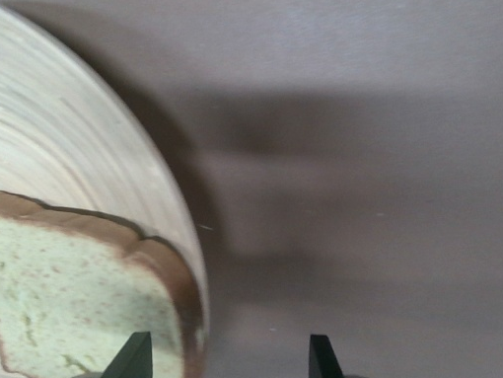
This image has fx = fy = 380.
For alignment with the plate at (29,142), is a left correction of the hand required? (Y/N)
Y.
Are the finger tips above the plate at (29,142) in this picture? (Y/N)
N.
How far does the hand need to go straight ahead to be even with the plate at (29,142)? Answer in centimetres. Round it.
5cm in the pointing direction.
